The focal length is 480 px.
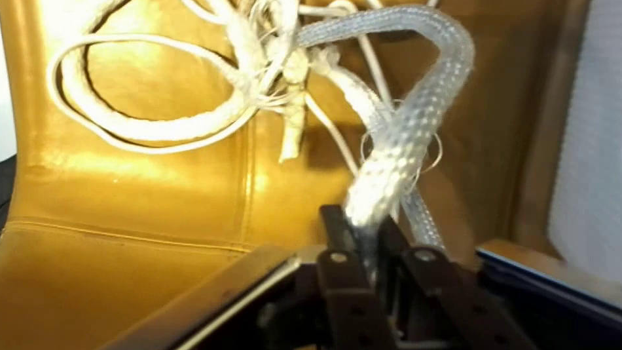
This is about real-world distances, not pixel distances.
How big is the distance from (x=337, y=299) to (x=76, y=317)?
29.3cm

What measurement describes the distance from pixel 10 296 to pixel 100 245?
3.02 inches

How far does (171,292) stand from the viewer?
36.4cm

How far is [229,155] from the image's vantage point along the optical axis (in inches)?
15.65

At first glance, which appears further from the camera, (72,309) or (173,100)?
(173,100)

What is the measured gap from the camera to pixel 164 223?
1.322 feet

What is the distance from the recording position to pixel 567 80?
1.135 ft

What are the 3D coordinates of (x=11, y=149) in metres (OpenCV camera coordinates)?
(-0.793, -0.069, 1.218)

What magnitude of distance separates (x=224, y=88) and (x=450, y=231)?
0.688ft

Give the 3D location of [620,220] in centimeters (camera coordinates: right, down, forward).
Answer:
(16.1, 2.4, 26.5)

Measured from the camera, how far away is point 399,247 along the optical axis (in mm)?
139

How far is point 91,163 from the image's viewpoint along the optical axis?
407 mm

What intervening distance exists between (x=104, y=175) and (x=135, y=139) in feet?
0.140

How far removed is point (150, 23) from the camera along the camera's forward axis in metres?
0.381

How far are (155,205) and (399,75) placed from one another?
0.226 m

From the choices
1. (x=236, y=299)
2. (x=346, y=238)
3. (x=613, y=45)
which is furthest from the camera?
(x=613, y=45)

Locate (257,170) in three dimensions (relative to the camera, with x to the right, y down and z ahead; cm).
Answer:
(-4.5, -0.4, 39.7)

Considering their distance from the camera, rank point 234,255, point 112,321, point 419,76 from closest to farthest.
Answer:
1. point 112,321
2. point 419,76
3. point 234,255

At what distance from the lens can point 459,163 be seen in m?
0.371

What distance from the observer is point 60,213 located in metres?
0.400

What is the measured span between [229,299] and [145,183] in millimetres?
325

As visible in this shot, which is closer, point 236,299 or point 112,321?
point 236,299

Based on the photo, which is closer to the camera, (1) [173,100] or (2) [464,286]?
(2) [464,286]
